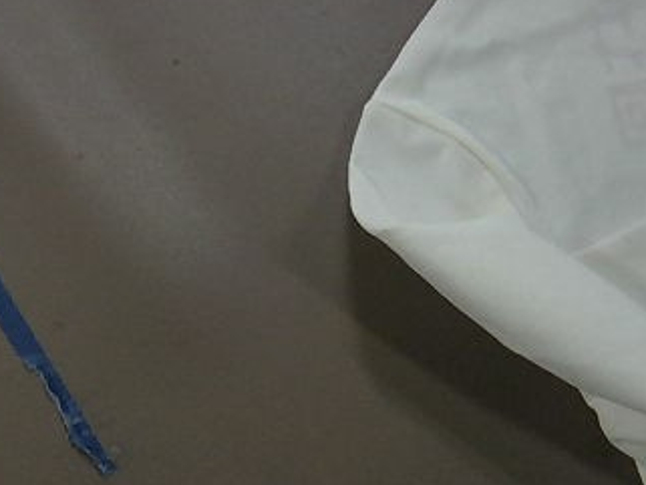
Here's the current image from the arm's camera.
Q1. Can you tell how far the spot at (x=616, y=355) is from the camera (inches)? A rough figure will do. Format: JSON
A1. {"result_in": 13}

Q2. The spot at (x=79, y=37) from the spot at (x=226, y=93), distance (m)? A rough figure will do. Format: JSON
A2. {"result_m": 0.07}

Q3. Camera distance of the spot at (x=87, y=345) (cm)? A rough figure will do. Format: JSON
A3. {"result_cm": 37}

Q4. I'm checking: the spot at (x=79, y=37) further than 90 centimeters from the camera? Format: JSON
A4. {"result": false}

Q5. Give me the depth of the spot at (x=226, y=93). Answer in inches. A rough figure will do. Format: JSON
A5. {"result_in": 16}

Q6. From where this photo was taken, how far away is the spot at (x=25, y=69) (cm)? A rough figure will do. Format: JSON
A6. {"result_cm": 42}

